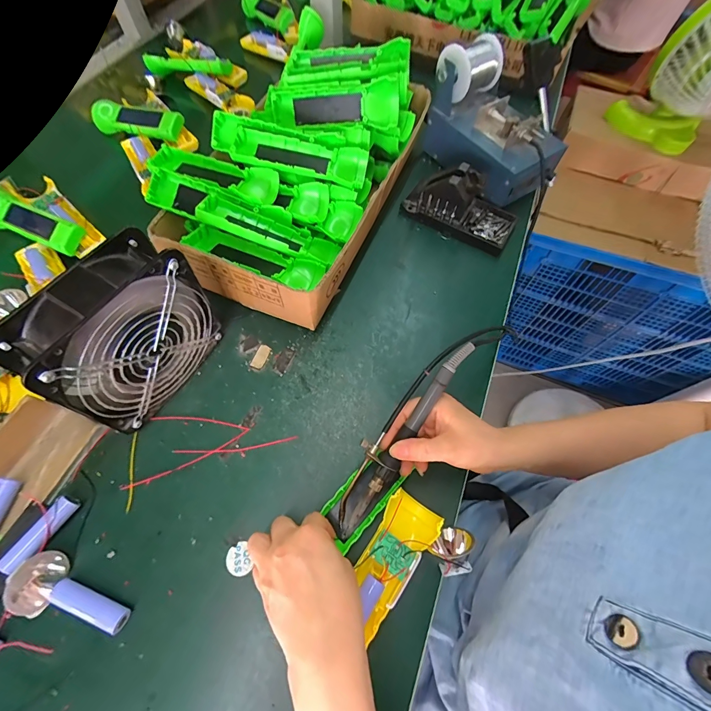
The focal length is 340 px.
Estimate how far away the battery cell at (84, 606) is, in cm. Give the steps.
Edges: (53, 587), (124, 625)
Real size: about 6.9 cm
Apparent size = sqrt((124 - 53)^2 + (625 - 587)^2) = 81 px
Distance = focal length * real size / apparent size = 340 * 6.9 / 81 = 29.0 cm
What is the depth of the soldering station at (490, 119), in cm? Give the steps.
Edges: (438, 58), (552, 177)
Real size: about 24.6 cm
Apparent size = sqrt((552 - 438)^2 + (177 - 58)^2) = 165 px
Distance = focal length * real size / apparent size = 340 * 24.6 / 165 = 50.7 cm
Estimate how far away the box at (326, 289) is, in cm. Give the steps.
Edges: (148, 234), (429, 91)
Real size: about 42.6 cm
Apparent size = sqrt((429 - 148)^2 + (234 - 91)^2) = 315 px
Distance = focal length * real size / apparent size = 340 * 42.6 / 315 = 46.0 cm
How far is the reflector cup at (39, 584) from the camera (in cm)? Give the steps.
Edges: (54, 550), (12, 616)
Real size: about 6.6 cm
Apparent size = sqrt((54 - 12)^2 + (616 - 550)^2) = 78 px
Distance = focal length * real size / apparent size = 340 * 6.6 / 78 = 28.8 cm
